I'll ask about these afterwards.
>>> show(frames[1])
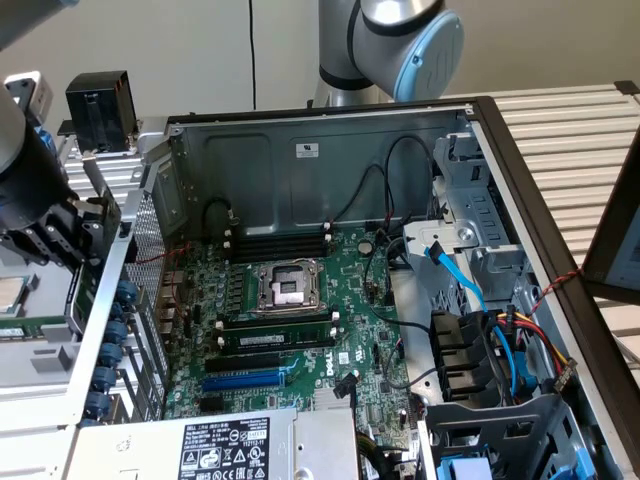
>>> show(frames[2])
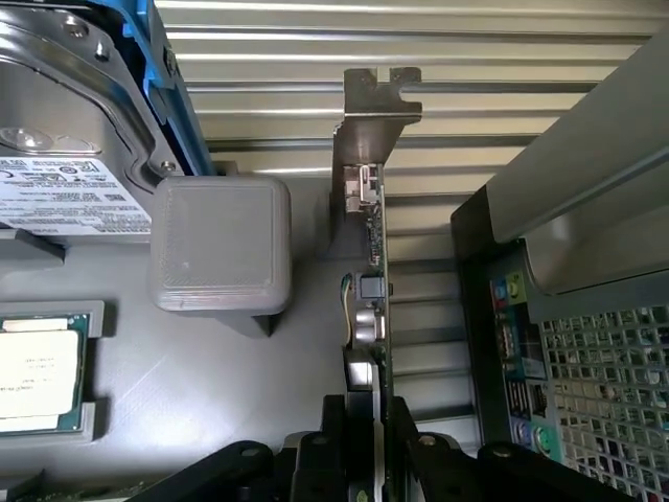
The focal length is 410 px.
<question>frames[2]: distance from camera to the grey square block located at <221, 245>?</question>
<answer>About 0.083 m</answer>
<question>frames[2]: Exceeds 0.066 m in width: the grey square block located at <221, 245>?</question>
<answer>No</answer>
